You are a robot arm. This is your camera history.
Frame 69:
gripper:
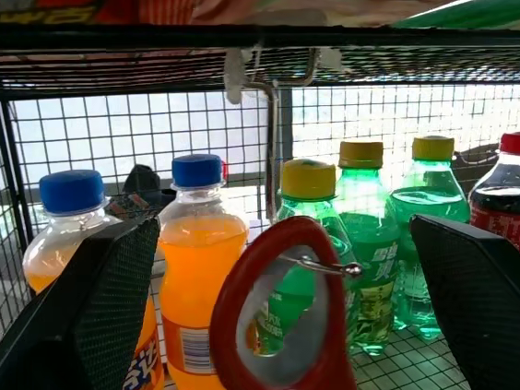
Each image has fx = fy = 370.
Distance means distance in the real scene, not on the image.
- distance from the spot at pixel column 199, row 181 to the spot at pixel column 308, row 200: 6 cm
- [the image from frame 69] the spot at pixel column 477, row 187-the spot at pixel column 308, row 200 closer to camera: the spot at pixel column 308, row 200
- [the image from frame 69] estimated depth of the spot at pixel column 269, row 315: 21 cm
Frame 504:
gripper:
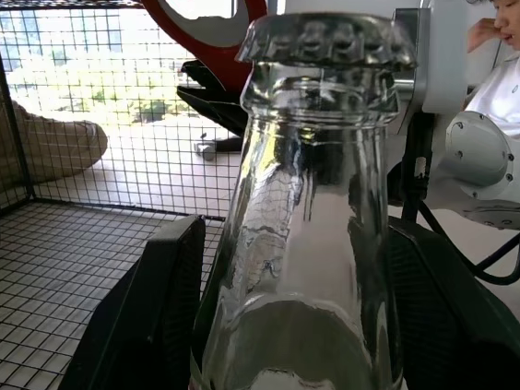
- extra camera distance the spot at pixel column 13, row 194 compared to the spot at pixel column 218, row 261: 33 cm
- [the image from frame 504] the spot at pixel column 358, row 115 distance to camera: 7 cm
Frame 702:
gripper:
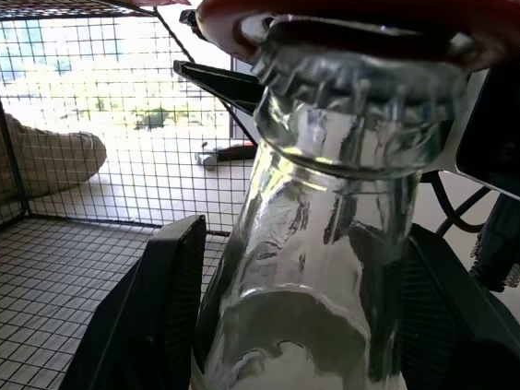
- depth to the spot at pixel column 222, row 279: 8 cm
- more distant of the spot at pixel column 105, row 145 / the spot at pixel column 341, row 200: the spot at pixel column 105, row 145
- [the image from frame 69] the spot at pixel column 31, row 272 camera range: 18 cm
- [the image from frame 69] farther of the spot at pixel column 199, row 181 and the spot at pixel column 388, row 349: the spot at pixel column 388, row 349
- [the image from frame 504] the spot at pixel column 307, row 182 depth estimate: 7 cm
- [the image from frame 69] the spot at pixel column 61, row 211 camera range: 18 cm
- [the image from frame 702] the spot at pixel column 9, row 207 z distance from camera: 39 cm
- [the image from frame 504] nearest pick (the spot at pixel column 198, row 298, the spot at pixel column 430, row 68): the spot at pixel column 198, row 298
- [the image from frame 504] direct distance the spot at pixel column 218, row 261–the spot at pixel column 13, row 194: 42 cm
